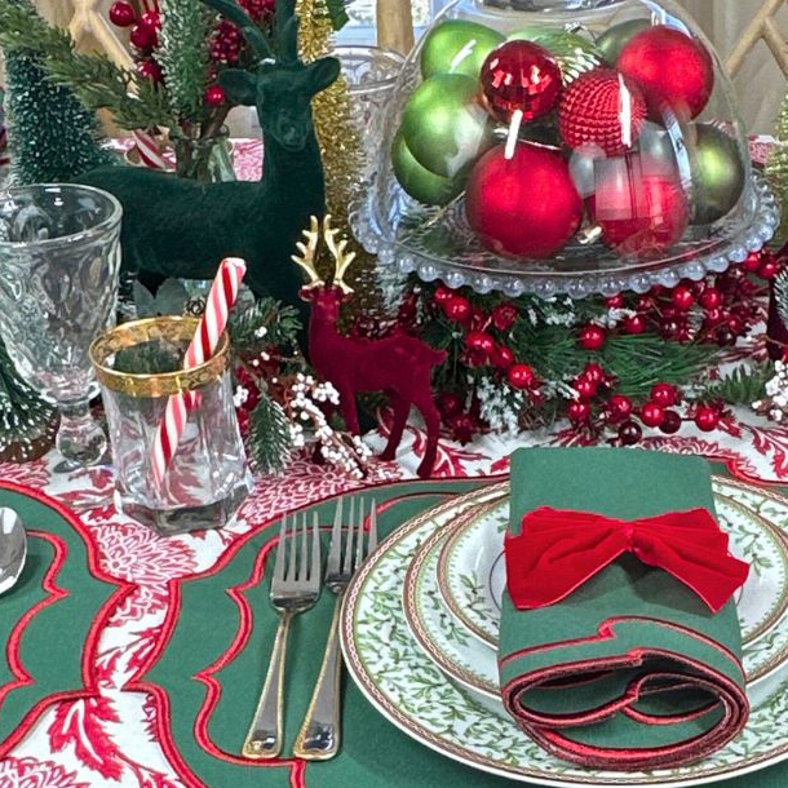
which farther the green cloth napkin near (619, 624) or the beaded glass cake stand near (563, 134):
beaded glass cake stand
the green flocked deer figurine near (287, 129) range from camera (m):
1.5
Euclidean distance the green cloth napkin near (619, 624) to the green flocked deer figurine near (287, 129) (m):
0.5
